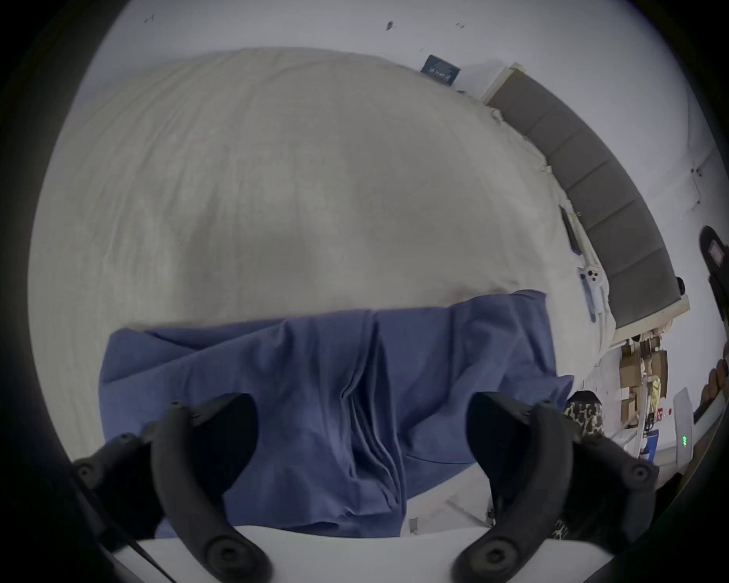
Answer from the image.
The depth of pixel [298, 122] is 22 centimeters.
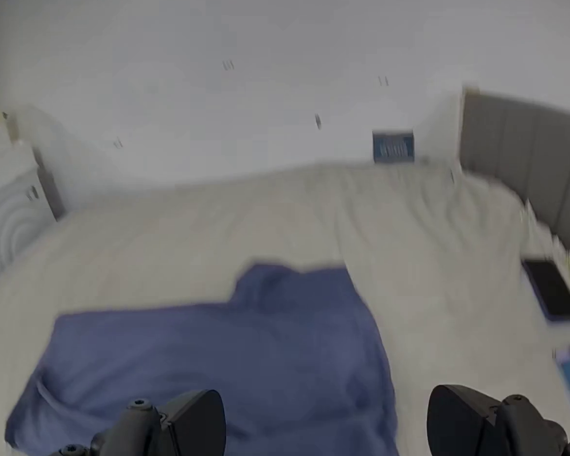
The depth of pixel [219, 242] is 66 centimeters.
